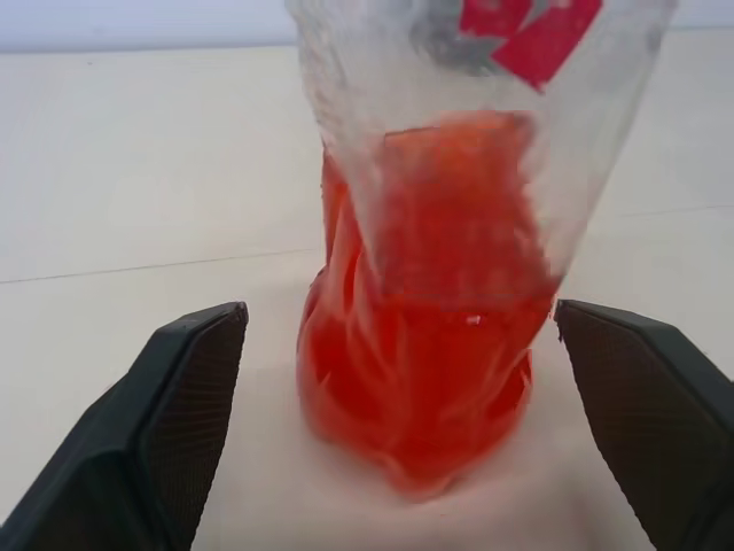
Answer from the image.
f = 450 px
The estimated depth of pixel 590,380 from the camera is 8.9 centimetres.
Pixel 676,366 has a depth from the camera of 6.6 centimetres.
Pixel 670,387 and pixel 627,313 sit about 2.2 centimetres from each other.
